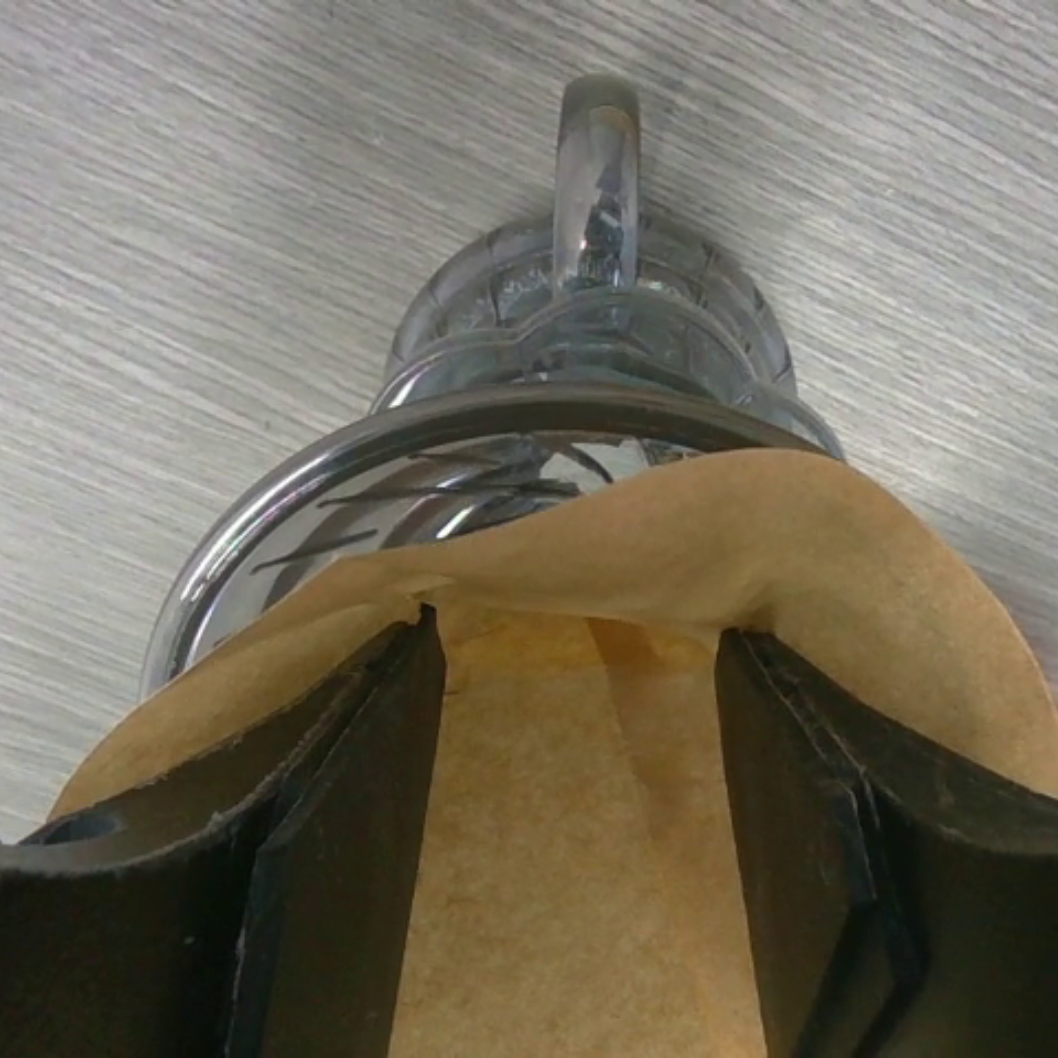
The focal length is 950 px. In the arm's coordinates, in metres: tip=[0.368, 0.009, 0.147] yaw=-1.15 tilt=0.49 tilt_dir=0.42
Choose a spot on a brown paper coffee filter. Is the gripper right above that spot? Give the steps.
Brown paper coffee filter: at (578, 948)
Going straight down, the gripper lands at: (581, 648)
Error right in the picture ~ -0.001 m
Error up in the picture ~ -0.038 m
Picture right, in the arm's axes = (cos(yaw), sin(yaw)) = (cos(-1.15), sin(-1.15)) = (0.408, -0.913)
Picture up, in the arm's axes = (-sin(yaw), cos(yaw)) = (0.913, 0.408)
Move = error right * picture right + error up * picture up = -0.001 * (0.408, -0.913) + (-0.038) * (0.913, 0.408) = (-0.035, -0.015) m
Goal = tip + move = (0.368, 0.009) + (-0.035, -0.015) = (0.333, -0.006) m
Length of the move = sqrt((-0.035)**2 + (-0.015)**2) = 0.038 m
Lined up (within 0.02 m)? 0.038 >= 0.02, so no
